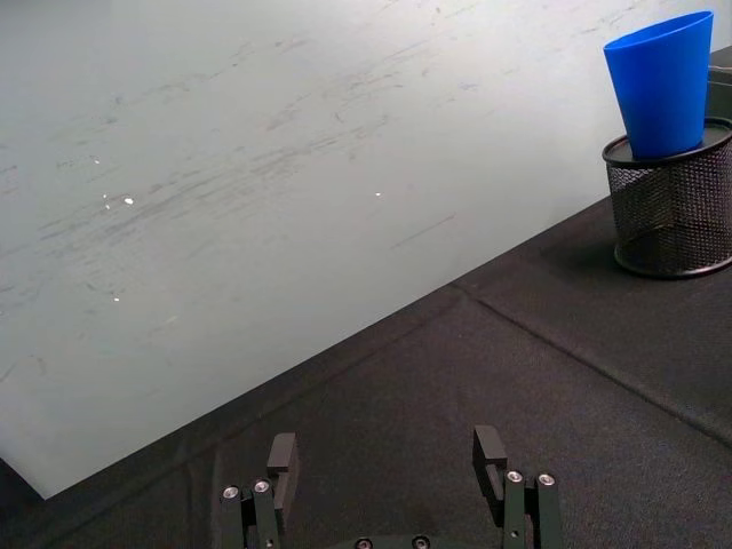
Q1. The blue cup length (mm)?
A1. 94 mm

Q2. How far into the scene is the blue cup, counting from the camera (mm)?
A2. 288 mm

